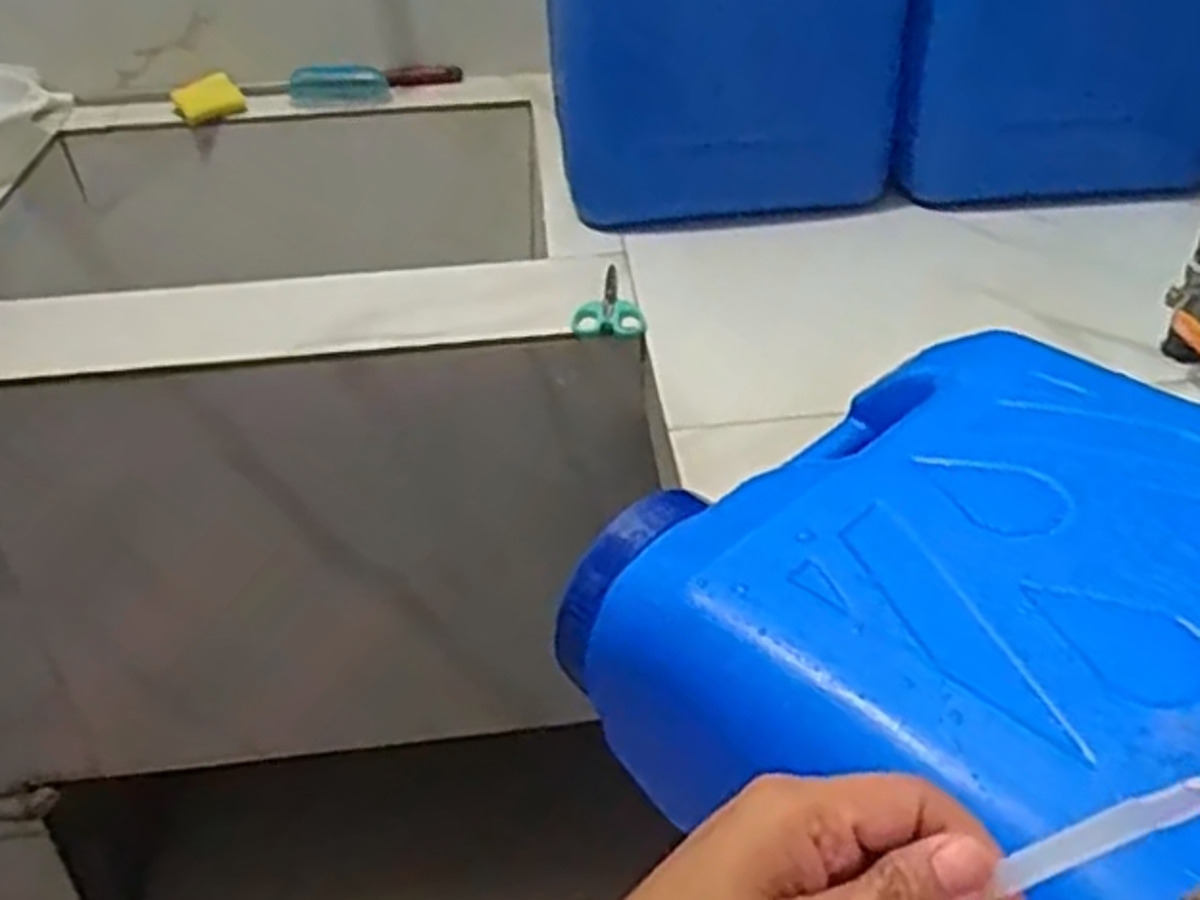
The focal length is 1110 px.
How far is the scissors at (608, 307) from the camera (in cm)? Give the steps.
Opposite edges: (570, 324), (647, 323)
Actual size parallel to the image plane ~ 6.9 cm
Size in pixels = sqrt((647 - 570)**2 + (324 - 323)**2) = 77 px
Depth = focal length * actual size / size in pixels = 1110 * 6.9 / 77 = 99.5 cm
